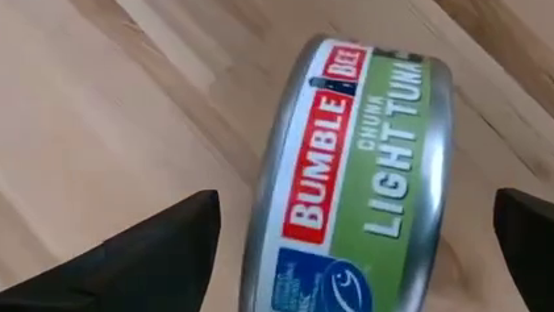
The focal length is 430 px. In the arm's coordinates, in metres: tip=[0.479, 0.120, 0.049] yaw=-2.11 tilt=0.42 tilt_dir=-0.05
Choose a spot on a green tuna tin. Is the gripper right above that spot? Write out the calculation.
Green tuna tin: at (348, 212)
Spot straight below the gripper: (364, 206)
Error right in the image ≈ 0.001 m
Error up in the image ≈ 0.004 m
Image right, in the arm's axes = (cos(yaw), sin(yaw)) = (cos(-2.11), sin(-2.11)) = (-0.513, -0.858)
Image up, in the arm's axes = (-sin(yaw), cos(yaw)) = (0.858, -0.513)
Move = error right · image right + error up · image up = 0.001 · (-0.513, -0.858) + 0.004 · (0.858, -0.513) = (0.003, -0.003) m
Target = tip + move = (0.479, 0.120) + (0.003, -0.003) = (0.482, 0.117) m
Length of the move = √(0.003² + (-0.003)²) = 0.004 m
Lined up (within 0.02 m)? 0.004 < 0.02, so yes
